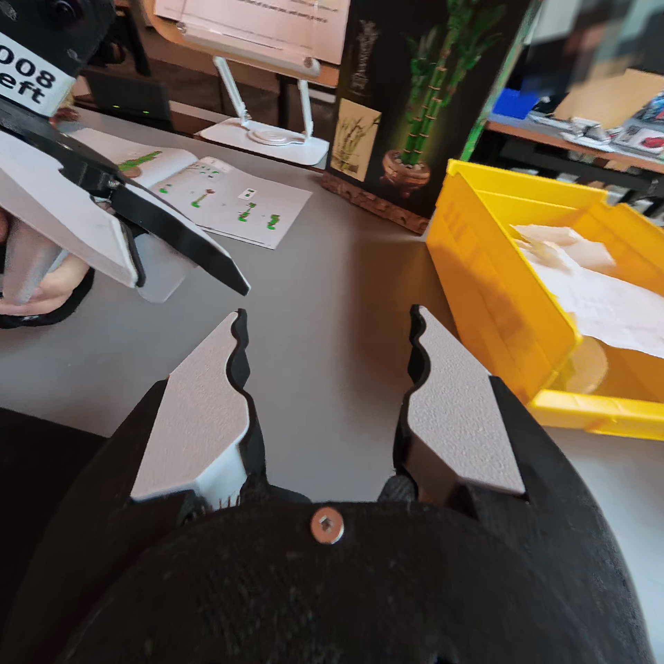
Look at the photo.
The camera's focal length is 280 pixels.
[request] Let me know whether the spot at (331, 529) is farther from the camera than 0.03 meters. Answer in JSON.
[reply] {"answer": true}
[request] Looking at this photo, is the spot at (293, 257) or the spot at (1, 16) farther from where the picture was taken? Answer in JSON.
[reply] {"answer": "spot at (293, 257)"}
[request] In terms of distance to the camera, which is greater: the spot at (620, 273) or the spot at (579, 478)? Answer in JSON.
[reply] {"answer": "spot at (620, 273)"}
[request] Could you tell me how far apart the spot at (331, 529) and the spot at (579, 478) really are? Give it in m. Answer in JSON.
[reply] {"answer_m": 0.055}
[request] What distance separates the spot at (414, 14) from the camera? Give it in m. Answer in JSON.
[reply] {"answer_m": 0.289}
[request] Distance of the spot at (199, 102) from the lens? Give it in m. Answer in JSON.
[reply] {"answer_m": 3.011}
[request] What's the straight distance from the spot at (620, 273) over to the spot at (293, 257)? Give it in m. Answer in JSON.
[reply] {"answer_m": 0.370}
